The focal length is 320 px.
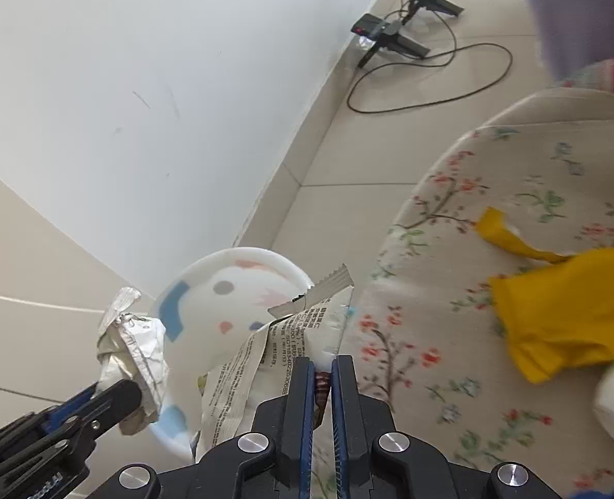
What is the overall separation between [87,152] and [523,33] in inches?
45.21

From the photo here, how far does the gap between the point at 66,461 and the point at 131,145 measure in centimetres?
48.9

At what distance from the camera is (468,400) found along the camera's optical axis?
0.172 m

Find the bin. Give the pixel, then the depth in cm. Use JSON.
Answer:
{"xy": [228, 294], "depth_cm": 37.4}

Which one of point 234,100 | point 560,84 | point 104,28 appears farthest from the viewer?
point 234,100

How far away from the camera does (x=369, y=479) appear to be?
68 millimetres

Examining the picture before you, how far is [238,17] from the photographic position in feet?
2.118

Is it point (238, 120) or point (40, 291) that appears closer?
point (40, 291)

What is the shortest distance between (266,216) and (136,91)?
1.202ft

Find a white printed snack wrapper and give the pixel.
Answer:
[270,356]

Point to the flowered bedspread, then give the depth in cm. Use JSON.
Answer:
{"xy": [527, 166], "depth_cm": 20.3}

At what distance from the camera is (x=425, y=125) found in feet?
2.566

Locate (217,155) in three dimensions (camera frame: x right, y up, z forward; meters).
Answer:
(-0.163, 0.171, 0.647)

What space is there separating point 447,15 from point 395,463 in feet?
4.612

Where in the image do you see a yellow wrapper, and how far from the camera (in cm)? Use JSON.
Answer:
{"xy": [605, 305], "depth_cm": 14.0}

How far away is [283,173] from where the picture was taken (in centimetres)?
79.4

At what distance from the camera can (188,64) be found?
0.570 m

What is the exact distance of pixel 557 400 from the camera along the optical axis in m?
0.149

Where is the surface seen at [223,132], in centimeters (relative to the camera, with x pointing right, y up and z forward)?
(-15.6, 21.6, 65.2)

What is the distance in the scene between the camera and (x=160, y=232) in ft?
1.835
